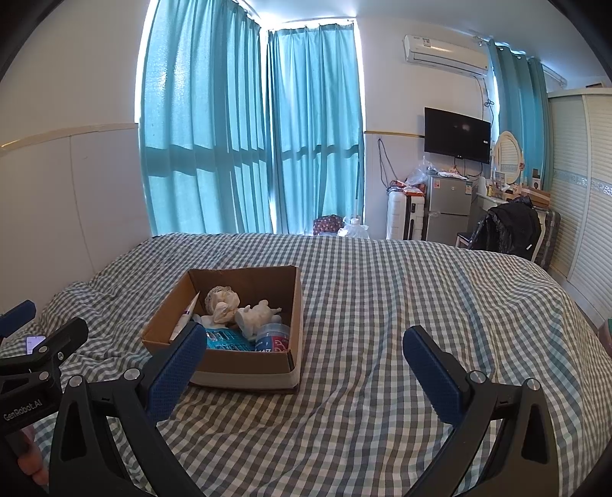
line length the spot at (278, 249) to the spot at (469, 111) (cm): 231
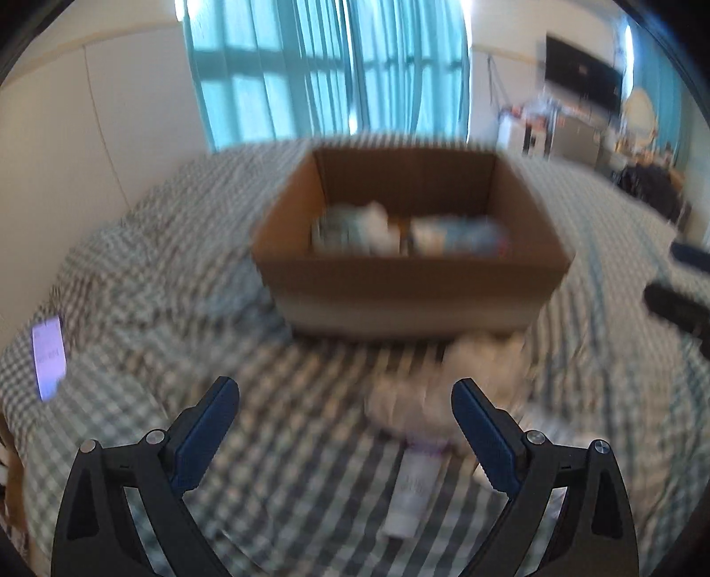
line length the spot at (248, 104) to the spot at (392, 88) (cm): 141
